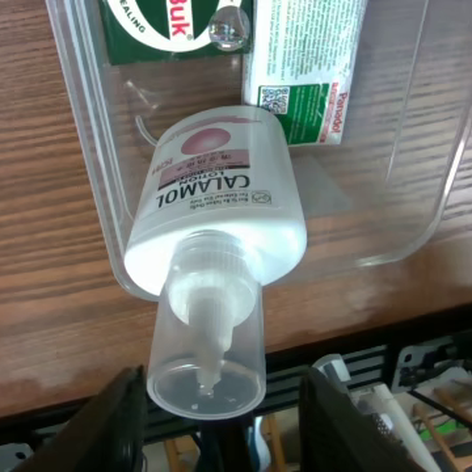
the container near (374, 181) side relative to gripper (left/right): Right.
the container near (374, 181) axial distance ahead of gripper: 0.19 m.
